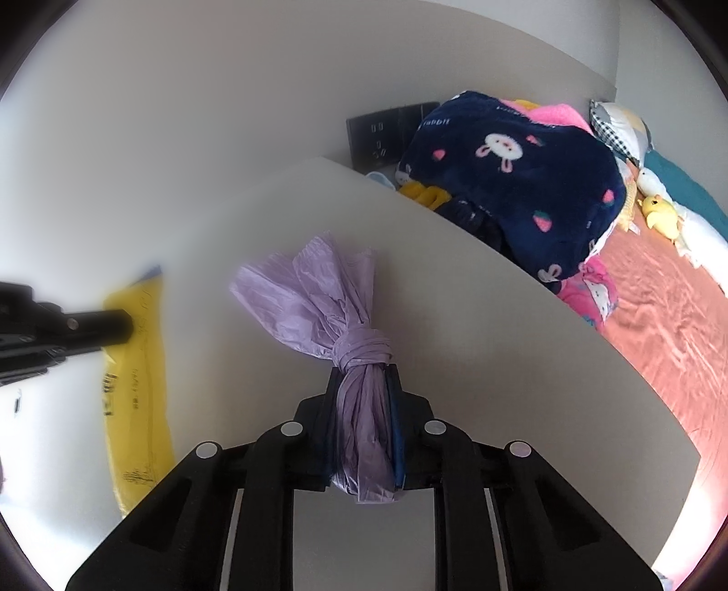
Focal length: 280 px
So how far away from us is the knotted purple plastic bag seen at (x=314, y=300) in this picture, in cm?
approx. 15.0 cm
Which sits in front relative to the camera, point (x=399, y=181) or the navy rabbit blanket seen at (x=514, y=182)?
the navy rabbit blanket seen at (x=514, y=182)
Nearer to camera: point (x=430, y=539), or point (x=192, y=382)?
point (x=430, y=539)
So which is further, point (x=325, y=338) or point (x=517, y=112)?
point (x=517, y=112)
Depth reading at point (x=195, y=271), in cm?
approx. 20.6 cm
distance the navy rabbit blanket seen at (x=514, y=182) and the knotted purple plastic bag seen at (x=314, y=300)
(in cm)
approx. 24.0 cm
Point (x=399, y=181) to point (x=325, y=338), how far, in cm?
approx. 31.4 cm
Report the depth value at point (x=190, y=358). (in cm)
approx. 15.5 cm
